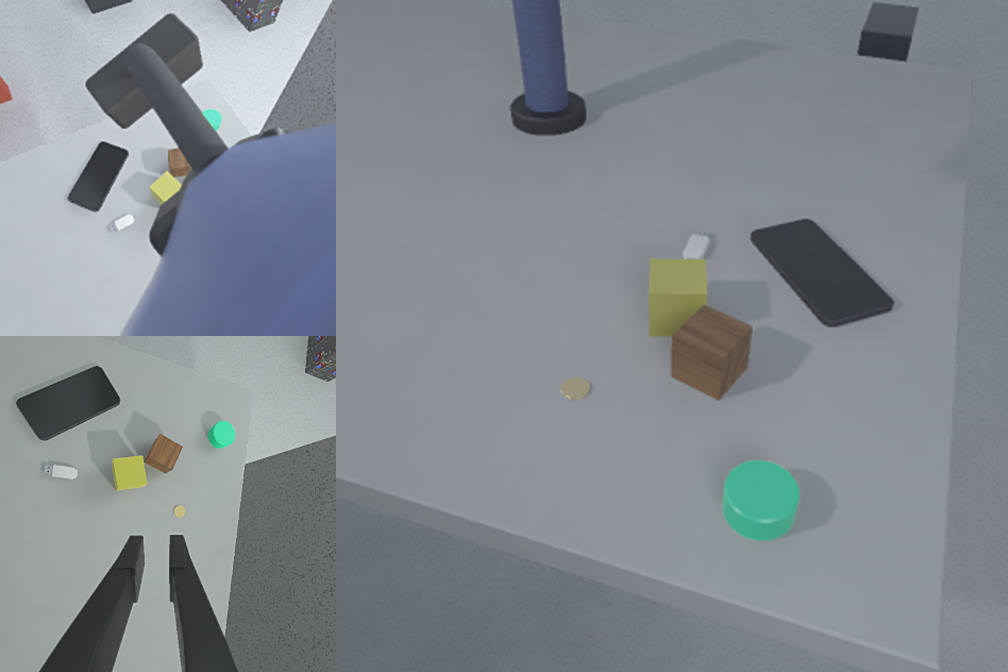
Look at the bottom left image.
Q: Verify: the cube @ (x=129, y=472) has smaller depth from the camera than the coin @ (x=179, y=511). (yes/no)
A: yes
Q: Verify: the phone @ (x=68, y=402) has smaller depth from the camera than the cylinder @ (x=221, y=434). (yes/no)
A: yes
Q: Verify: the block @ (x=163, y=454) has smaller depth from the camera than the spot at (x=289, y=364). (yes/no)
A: yes
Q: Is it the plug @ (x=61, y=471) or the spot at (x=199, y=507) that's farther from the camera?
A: I'd go with the spot at (x=199, y=507).
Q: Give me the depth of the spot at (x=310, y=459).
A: It's about 712 millimeters away.
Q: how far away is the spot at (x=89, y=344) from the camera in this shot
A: Roughly 380 millimeters from the viewpoint.
